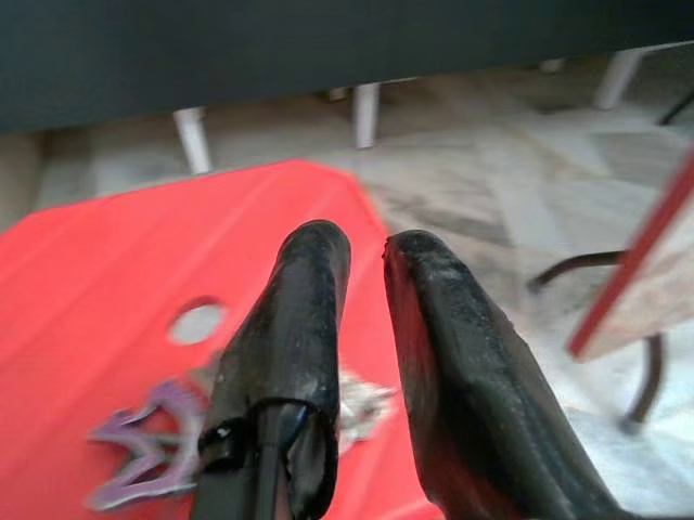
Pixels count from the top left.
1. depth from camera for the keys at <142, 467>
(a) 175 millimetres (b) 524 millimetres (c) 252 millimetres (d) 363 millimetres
(a) 175 millimetres
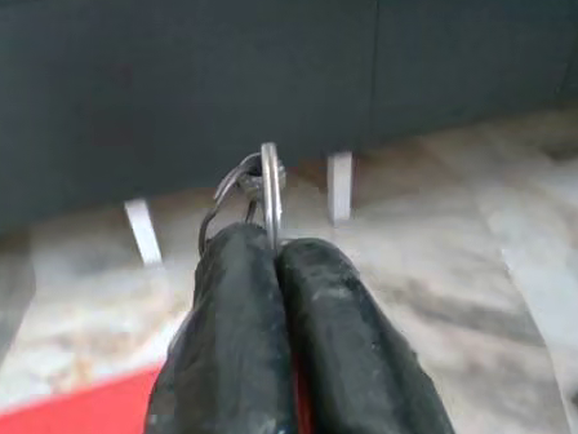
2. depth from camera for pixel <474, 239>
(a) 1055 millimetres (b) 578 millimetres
(a) 1055 millimetres
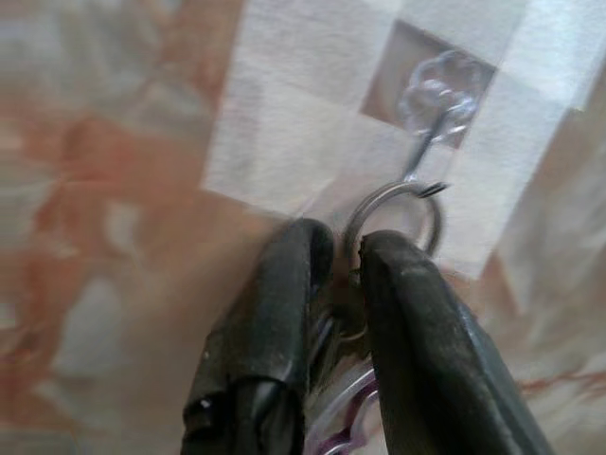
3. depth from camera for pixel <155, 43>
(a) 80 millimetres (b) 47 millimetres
(a) 80 millimetres
